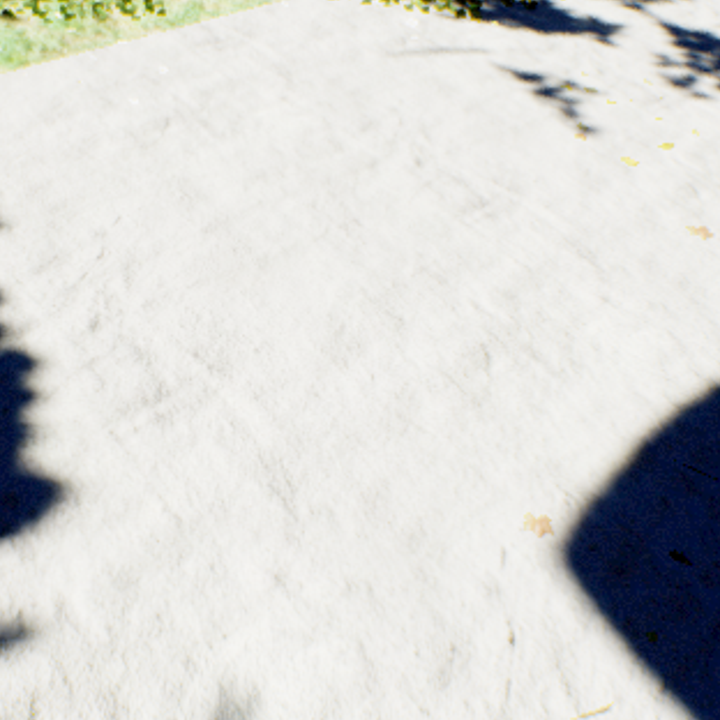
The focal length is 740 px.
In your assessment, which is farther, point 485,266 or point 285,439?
point 485,266

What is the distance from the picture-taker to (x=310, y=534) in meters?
2.87

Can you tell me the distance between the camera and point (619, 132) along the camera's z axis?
5.71 meters

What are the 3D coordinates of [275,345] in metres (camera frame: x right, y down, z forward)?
(-0.42, -0.08, 3.48)

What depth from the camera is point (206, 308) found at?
11.6 feet

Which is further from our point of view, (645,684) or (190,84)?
(190,84)

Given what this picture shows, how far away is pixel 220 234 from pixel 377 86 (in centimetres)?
224

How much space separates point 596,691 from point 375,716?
787mm

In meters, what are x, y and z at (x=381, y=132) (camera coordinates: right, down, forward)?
(0.13, -1.57, 5.02)

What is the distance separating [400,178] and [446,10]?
2988 millimetres

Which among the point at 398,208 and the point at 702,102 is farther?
the point at 702,102

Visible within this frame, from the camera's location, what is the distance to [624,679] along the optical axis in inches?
111

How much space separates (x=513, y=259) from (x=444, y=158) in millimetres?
1026

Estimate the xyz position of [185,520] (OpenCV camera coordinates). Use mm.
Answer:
(-670, 596, 2769)

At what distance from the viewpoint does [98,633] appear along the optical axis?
7.94ft

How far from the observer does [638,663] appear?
9.45ft

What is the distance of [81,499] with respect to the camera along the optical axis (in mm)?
2710

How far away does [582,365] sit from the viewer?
387cm

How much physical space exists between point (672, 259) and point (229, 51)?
133 inches

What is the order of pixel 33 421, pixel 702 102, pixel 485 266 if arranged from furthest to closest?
pixel 702 102 > pixel 485 266 > pixel 33 421

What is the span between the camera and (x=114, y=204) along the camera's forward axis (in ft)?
12.8

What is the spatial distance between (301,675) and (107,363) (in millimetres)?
1511

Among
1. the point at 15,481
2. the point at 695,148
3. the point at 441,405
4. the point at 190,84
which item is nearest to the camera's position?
the point at 15,481
